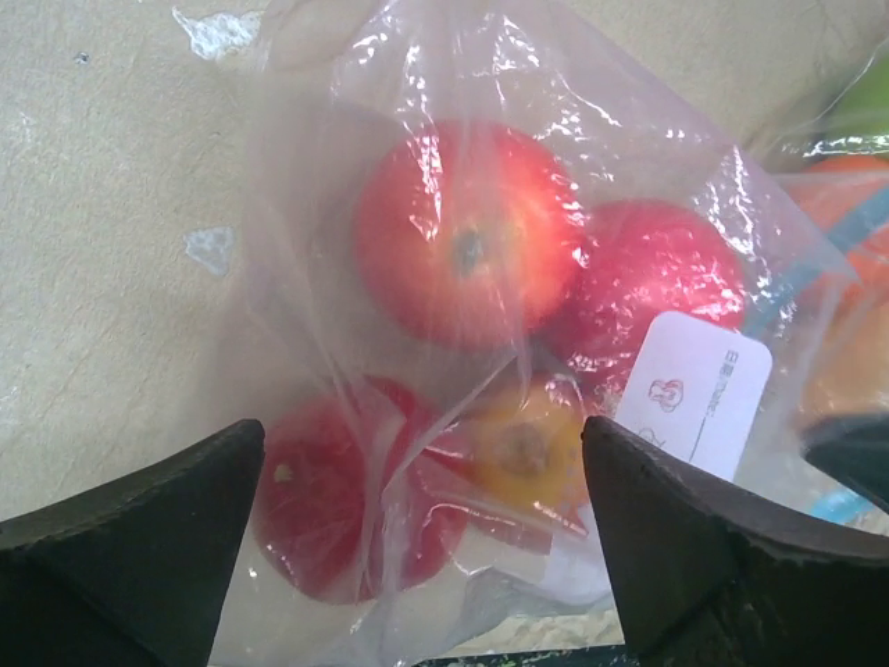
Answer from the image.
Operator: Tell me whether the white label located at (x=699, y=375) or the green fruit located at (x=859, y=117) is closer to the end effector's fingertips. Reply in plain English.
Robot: closer: the white label
